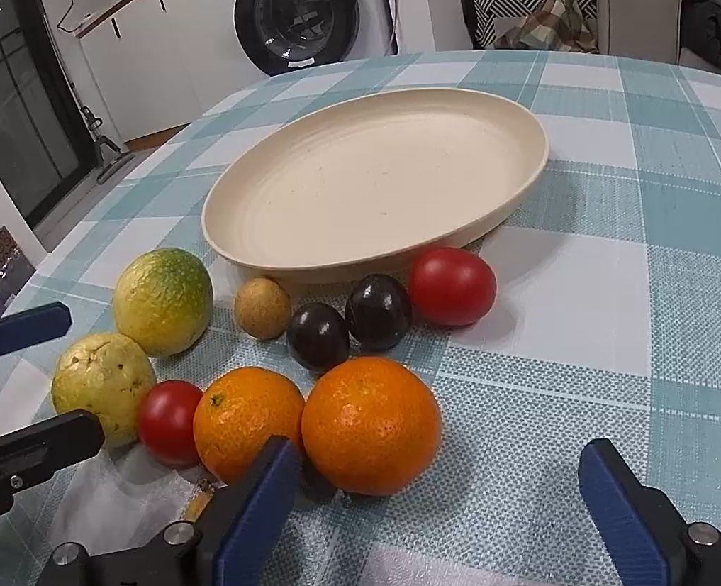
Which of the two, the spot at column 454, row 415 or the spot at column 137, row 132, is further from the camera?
the spot at column 137, row 132
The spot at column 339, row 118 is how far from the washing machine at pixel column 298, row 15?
146.4 centimeters
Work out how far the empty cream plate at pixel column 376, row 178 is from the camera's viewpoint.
27.2 centimeters
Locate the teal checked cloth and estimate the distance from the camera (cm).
column 702, row 299, 14.8 centimeters
